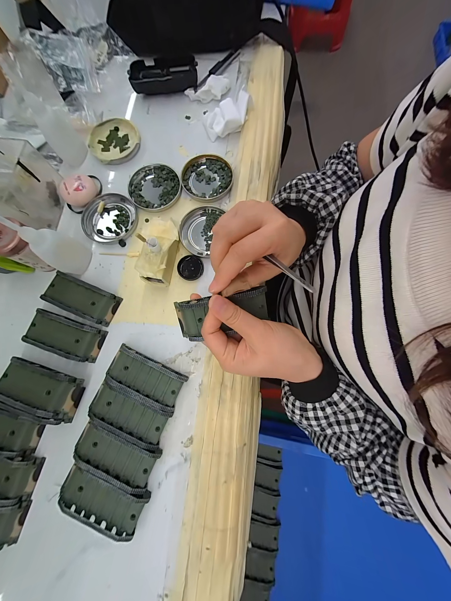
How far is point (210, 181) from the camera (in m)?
0.299
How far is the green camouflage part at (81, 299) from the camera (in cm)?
26.5
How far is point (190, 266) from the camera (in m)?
0.274
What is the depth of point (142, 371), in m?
0.235
